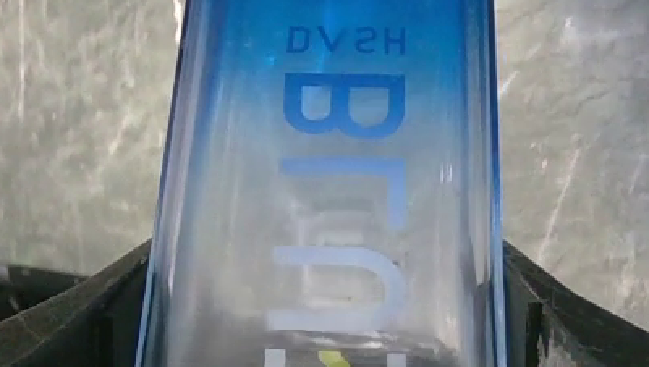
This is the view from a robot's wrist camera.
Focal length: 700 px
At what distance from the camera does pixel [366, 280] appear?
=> 114 millimeters
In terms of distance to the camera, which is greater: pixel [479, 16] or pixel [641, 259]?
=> pixel [641, 259]
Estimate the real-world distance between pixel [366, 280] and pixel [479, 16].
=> 55 millimeters
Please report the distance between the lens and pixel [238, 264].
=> 117 millimeters
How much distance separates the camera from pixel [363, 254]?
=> 116 millimeters
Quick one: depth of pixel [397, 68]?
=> 127 millimeters
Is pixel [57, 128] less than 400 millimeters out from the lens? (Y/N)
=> N
